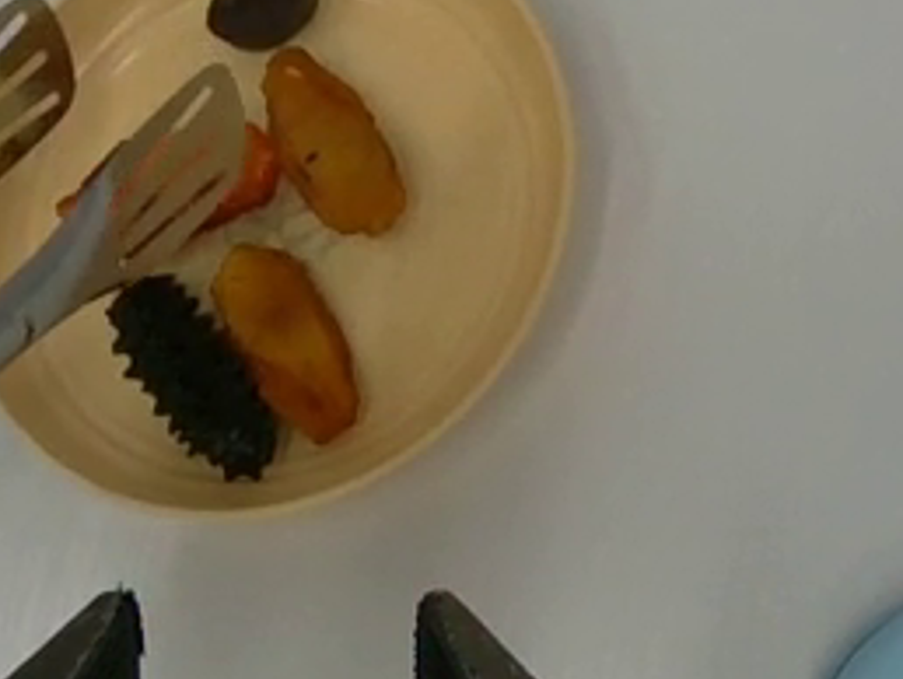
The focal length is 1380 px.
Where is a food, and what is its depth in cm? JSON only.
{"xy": [337, 159], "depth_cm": 40.2}
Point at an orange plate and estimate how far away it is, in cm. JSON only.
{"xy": [435, 299], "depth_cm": 40.4}
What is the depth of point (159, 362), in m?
0.408
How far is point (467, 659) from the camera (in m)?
0.120
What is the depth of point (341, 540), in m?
0.403
